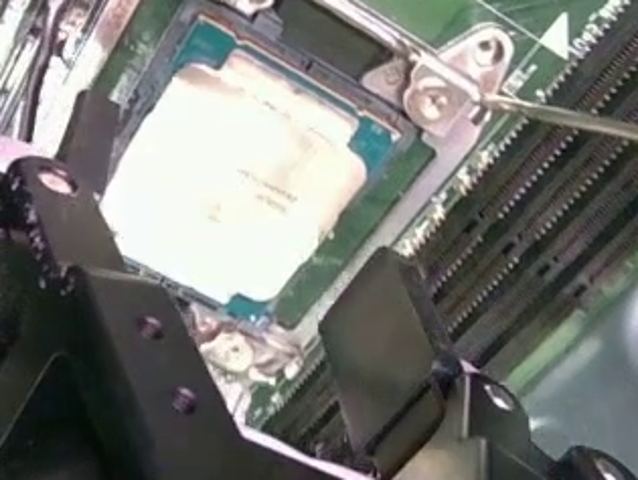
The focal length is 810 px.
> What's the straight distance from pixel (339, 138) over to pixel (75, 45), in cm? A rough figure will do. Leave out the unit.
5
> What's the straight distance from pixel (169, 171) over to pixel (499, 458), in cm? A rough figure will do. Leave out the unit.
8
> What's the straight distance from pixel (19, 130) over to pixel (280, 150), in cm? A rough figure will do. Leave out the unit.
5
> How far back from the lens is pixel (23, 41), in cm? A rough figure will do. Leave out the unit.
15
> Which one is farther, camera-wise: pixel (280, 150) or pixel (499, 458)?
pixel (280, 150)
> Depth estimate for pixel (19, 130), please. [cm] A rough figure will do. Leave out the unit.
15
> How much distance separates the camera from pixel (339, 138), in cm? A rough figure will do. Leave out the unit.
16
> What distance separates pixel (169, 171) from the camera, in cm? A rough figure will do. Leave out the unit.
16
